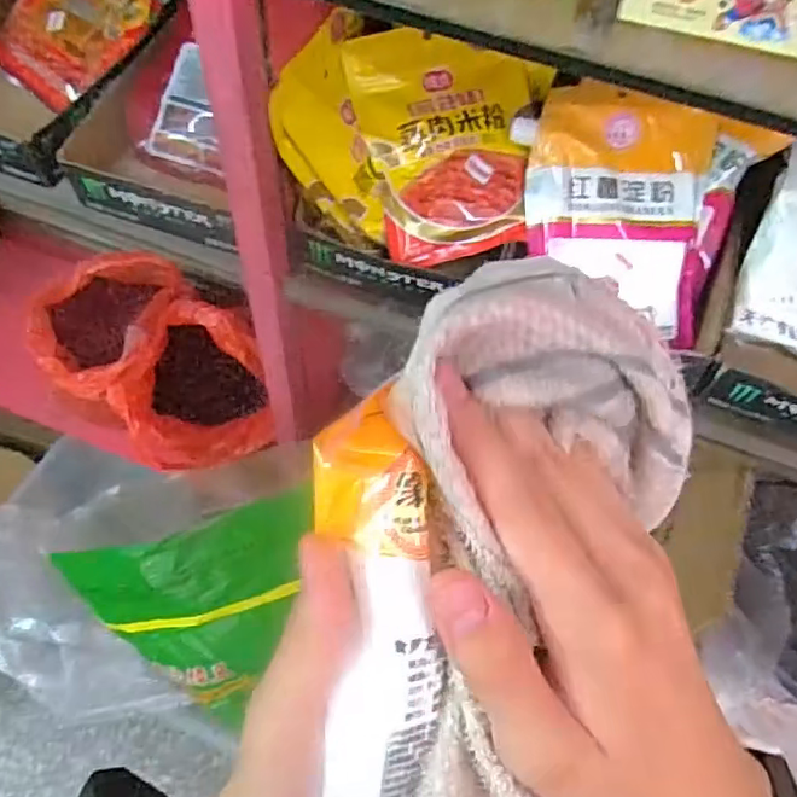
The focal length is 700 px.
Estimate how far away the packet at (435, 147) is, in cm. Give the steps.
Edge pixels: (417, 30), (417, 267)
Physical span: about 18.9 cm
Span in the image = 267 - 30 = 237 px
Distance from the camera = focal length * physical span / span in the image = 700 * 18.9 / 237 = 55.8 cm
